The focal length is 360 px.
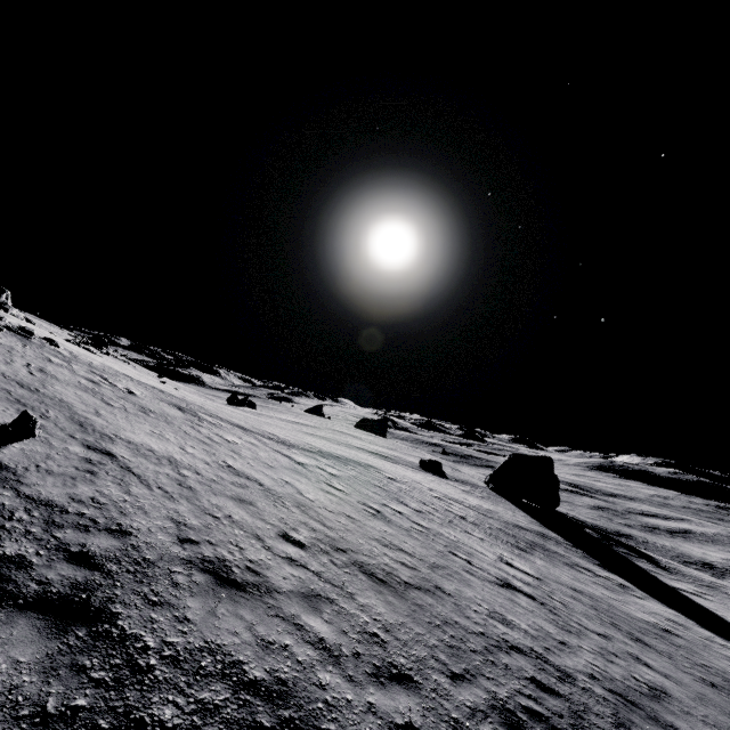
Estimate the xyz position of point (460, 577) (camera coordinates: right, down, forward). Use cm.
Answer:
(307, 685, 1176)

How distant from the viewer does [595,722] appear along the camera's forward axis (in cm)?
727

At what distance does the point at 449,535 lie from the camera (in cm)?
1625

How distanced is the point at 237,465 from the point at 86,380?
8.82 m

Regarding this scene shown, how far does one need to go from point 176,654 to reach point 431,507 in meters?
17.5

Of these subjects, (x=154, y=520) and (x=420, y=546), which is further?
(x=420, y=546)

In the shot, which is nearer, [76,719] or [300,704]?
[76,719]

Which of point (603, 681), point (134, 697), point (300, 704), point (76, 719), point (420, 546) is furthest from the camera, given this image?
point (420, 546)

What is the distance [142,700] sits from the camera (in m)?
4.29

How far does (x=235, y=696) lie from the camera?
15.7ft

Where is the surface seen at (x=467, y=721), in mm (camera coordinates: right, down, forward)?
(1663, 5806, 5945)

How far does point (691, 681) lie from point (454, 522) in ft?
31.7

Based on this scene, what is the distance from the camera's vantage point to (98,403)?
1415 cm

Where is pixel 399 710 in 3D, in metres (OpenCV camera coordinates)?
(0.54, 5.31, 5.62)

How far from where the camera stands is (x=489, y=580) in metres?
12.6

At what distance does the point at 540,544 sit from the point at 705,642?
7.96 m

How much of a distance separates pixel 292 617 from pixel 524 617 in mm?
7748

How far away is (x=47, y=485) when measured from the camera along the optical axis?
25.1 ft

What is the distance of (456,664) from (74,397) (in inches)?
585

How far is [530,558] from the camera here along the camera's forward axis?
18422 millimetres

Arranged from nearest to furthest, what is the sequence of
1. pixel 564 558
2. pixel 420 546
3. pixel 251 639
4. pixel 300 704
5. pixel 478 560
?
pixel 300 704
pixel 251 639
pixel 420 546
pixel 478 560
pixel 564 558

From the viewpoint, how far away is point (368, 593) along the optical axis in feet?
28.1
